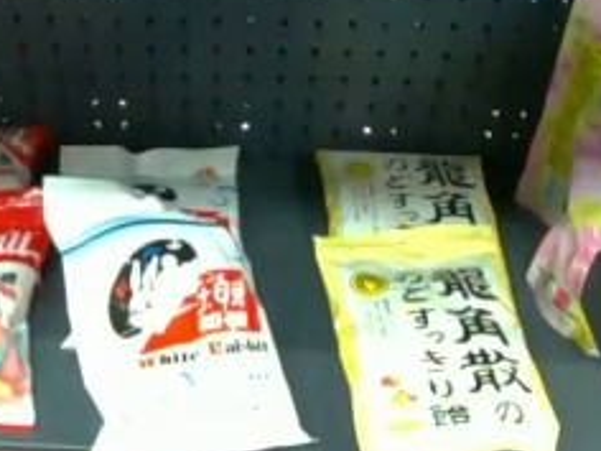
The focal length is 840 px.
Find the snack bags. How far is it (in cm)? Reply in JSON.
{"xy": [169, 312], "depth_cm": 48.4}
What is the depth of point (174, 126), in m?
0.62
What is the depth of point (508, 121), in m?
0.60
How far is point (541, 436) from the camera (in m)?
0.47
